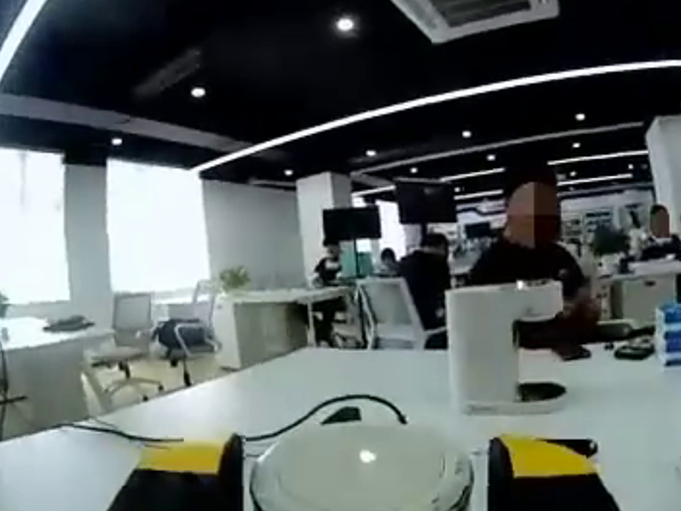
how far apart pixel (287, 279) and the cup lid at (362, 508)
(Unit: meters)
6.31 m
how far apart pixel (401, 484) and the white appliance at (498, 347)
(Unit: meters)
0.61 m
how far apart pixel (64, 395) and pixel (57, 262)
(Unit: meters)
2.54 m
how far apart pixel (264, 240) and pixel (637, 498)
(Unit: meters)
6.16 m
In this image, is pixel (287, 279) over 4 m away from the camera? Return a boolean.
true
Compute the depth of pixel (264, 240) in camera coordinates. (Unit: meters)
6.24 m
